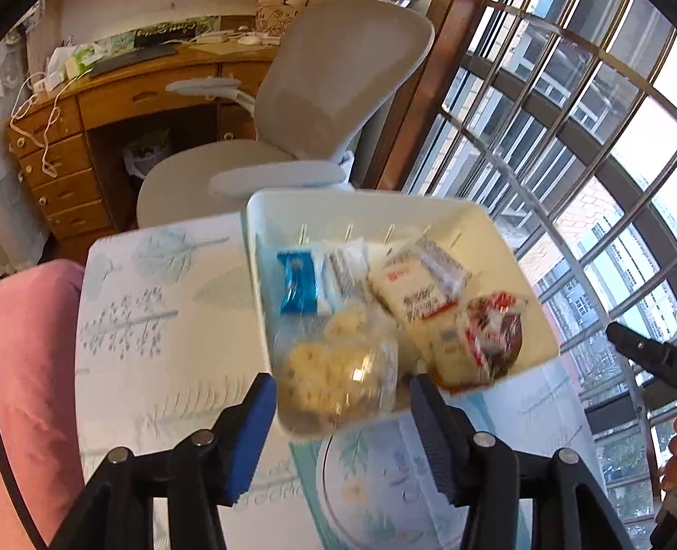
<question>Can you tell how far pixel (339,239) is from the camera? Use centimetres. Leave out the unit.</question>
<answer>38.9</answer>
<question>What depth does the camera see pixel (373,488) at? Use centimetres. Leave out the unit.</question>
<answer>23.3</answer>
<question>I want to know how far pixel (313,85) is from the camera. Use centimetres. Leave out the unit.</question>
<answer>61.5</answer>
